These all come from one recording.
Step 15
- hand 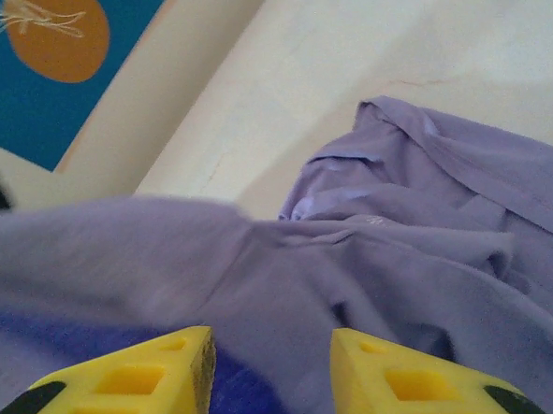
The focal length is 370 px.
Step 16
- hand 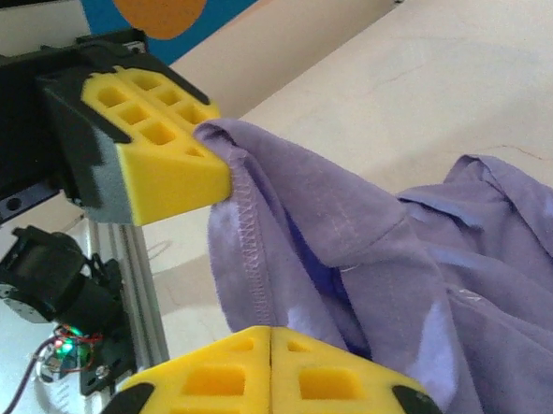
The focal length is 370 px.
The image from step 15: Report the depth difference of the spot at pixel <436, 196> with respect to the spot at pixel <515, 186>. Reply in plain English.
Relative to the spot at pixel <515, 186>, the spot at pixel <436, 196> is further back by 4.6 cm.
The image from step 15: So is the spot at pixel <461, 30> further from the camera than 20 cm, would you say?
yes
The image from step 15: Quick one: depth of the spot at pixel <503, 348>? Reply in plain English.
From the lens, the spot at pixel <503, 348> is about 20.9 cm away.
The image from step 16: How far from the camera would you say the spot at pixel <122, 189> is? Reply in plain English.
Relative to the camera, the spot at pixel <122, 189> sits at a depth of 12.8 cm.
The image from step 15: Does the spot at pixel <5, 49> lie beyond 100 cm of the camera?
no
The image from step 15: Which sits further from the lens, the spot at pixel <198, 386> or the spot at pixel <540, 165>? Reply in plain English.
As for the spot at pixel <540, 165> and the spot at pixel <198, 386>, the farther away is the spot at pixel <540, 165>.
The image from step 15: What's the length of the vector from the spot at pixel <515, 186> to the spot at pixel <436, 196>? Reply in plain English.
Measured point to point, the spot at pixel <515, 186> and the spot at pixel <436, 196> are 6.1 cm apart.
